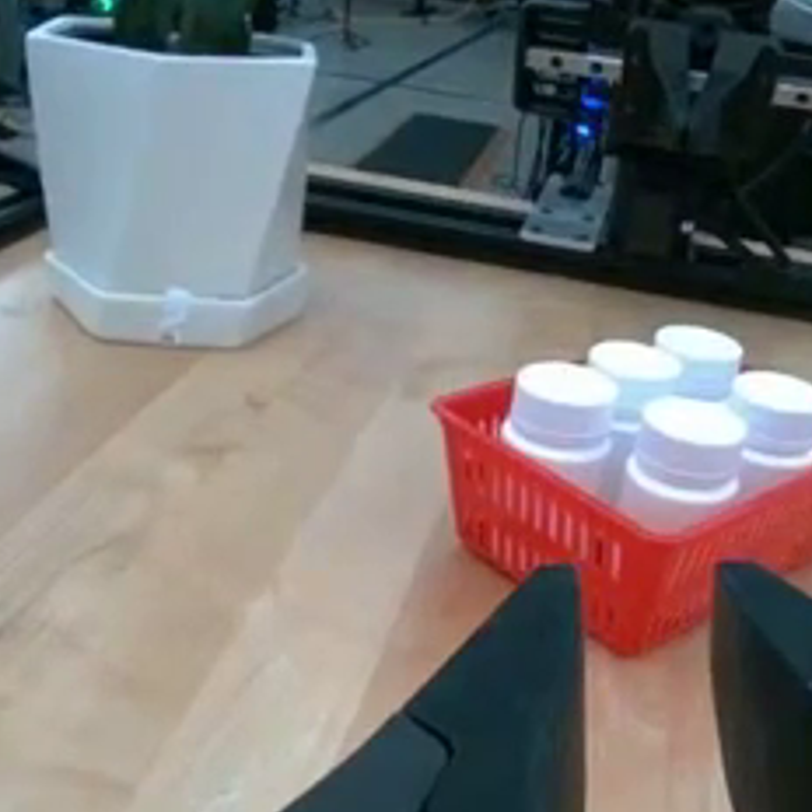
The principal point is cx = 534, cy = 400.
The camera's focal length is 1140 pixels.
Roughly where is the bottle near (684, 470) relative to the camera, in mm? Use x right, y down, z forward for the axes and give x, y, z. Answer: (50, 24, 378)
